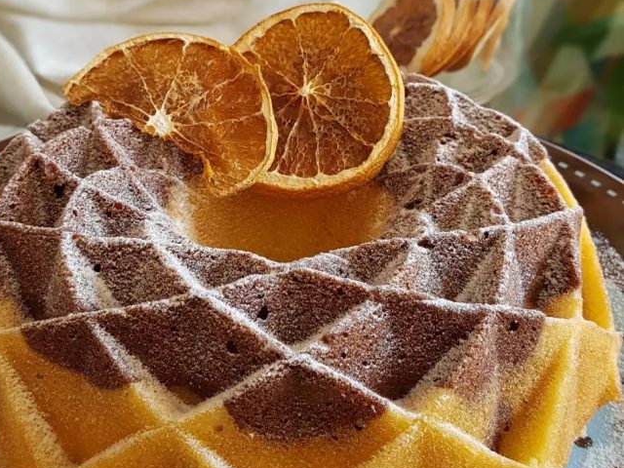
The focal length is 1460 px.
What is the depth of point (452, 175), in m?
0.513
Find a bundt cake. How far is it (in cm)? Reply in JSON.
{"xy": [277, 348], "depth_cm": 45.4}
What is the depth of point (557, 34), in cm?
77.8
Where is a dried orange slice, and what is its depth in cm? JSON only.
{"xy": [188, 100], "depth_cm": 52.4}
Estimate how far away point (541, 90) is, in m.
0.724
